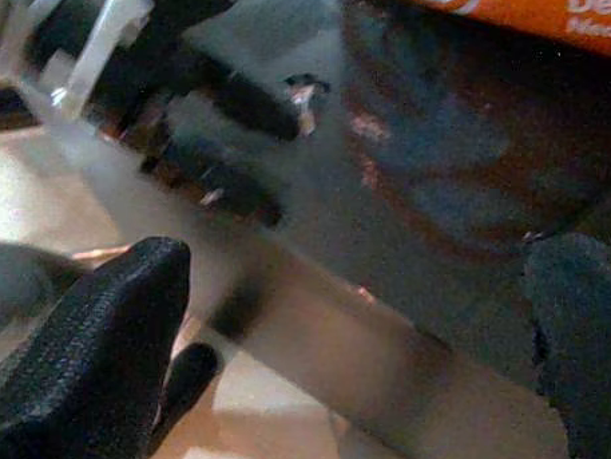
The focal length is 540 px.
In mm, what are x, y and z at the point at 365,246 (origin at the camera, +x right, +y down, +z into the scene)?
(33, 10, 299)

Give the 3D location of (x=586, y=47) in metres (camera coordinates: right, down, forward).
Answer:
(0.180, -0.116, 0.337)

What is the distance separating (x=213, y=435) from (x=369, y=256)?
1.791 ft

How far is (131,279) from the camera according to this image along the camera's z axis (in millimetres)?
81

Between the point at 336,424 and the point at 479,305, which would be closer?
the point at 479,305

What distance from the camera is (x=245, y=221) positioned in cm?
30.6

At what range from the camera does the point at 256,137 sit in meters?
0.326

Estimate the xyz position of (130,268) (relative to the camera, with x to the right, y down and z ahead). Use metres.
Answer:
(-0.027, 0.006, 0.084)

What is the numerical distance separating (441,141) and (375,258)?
8.8cm

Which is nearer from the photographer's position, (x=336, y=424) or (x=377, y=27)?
(x=377, y=27)

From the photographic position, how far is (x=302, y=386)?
73.4cm

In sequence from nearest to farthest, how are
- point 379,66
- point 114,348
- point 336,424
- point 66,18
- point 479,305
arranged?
point 114,348 → point 66,18 → point 479,305 → point 379,66 → point 336,424

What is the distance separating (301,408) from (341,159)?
52.1 centimetres

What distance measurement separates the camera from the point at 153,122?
26.1 cm

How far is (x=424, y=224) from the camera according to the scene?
30.4 centimetres

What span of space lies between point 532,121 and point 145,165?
0.763ft

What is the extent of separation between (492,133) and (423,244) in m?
0.088

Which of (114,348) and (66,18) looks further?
(66,18)

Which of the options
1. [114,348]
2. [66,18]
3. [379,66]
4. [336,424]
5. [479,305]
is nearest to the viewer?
[114,348]

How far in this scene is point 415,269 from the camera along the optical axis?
0.293 metres

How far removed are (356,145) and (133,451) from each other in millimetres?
266

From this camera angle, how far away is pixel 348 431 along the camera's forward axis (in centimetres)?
74.0

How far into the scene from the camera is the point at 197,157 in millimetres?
304
